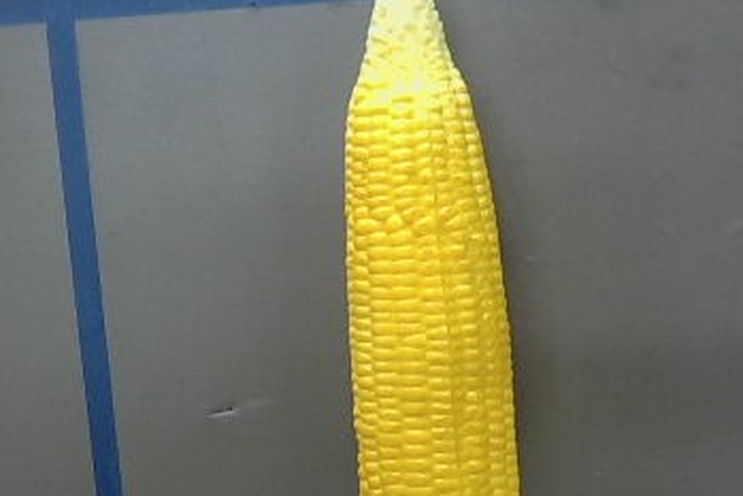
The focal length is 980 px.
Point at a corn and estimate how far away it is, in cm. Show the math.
Pixel: (431, 331)
Endpoints: (348, 282), (504, 273)
Apparent size = sqrt((504 - 348)^2 + (282 - 273)^2) = 156 px
Actual size: about 4.7 cm
Depth = focal length * actual size / apparent size = 980 * 4.7 / 156 = 29.5 cm
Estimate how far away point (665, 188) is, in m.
0.32
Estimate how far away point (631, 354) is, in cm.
32.7
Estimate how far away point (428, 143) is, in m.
0.28
